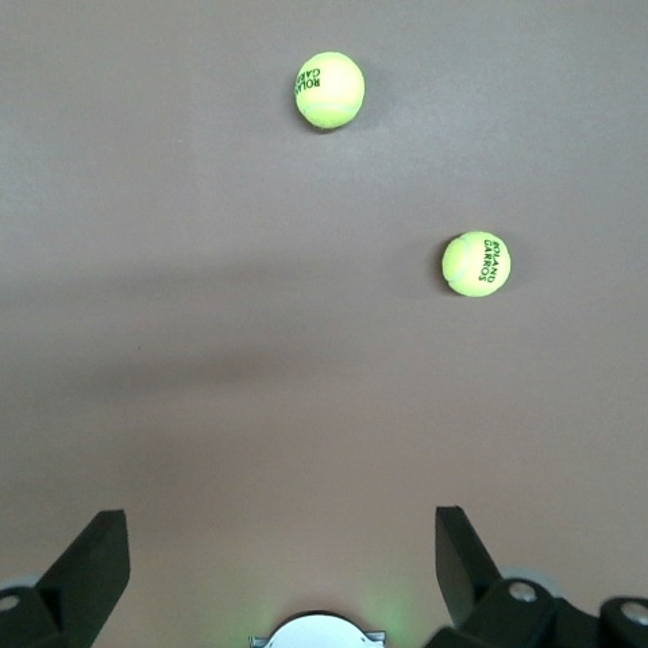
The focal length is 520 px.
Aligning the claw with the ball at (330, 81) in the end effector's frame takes 2.7 centimeters right and 24.7 centimeters up.
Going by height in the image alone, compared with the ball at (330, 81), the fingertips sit lower.
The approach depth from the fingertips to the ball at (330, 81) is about 34.7 centimeters.
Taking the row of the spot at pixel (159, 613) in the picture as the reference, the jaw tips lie above it.
